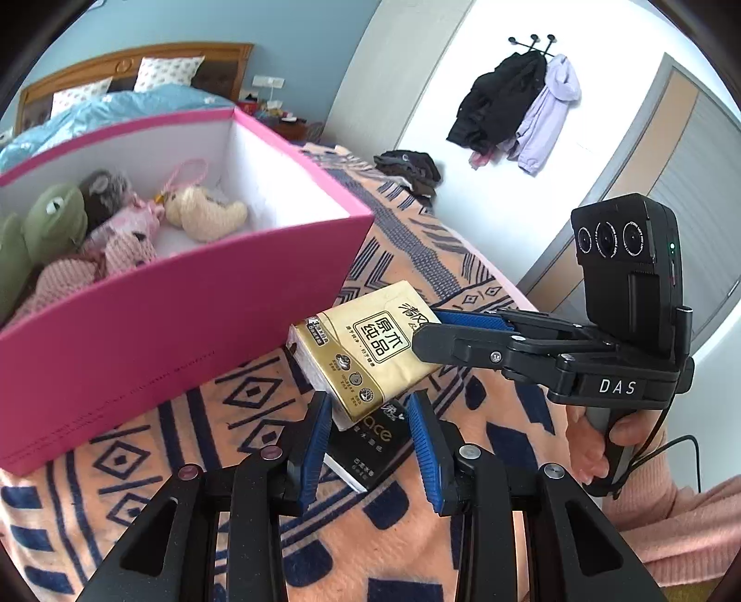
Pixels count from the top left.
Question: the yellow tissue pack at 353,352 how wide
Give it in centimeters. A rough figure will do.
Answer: 5 centimeters

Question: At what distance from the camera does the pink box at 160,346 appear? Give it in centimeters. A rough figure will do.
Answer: 11 centimeters

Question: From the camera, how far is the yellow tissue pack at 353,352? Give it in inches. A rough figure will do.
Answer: 5 inches

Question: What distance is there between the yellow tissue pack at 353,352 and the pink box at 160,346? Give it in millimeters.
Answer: 93 millimeters

